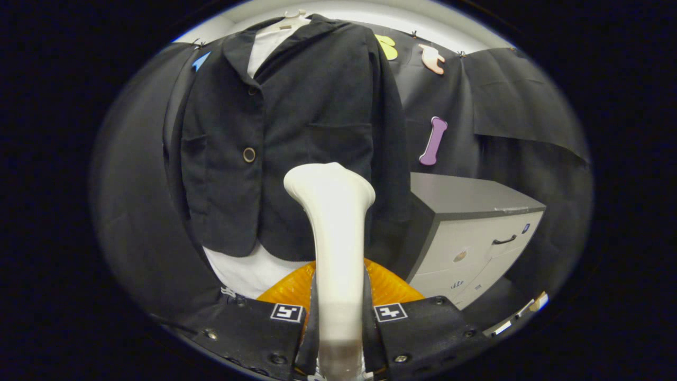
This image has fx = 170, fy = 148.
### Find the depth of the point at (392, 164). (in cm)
~28.4 centimetres

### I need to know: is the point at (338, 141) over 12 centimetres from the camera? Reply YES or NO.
YES

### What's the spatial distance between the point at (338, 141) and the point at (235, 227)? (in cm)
~22.4 centimetres

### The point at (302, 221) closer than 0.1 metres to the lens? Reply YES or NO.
NO

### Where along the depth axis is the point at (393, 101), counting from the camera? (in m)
~0.253 metres

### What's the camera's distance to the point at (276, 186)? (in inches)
~9.4 inches

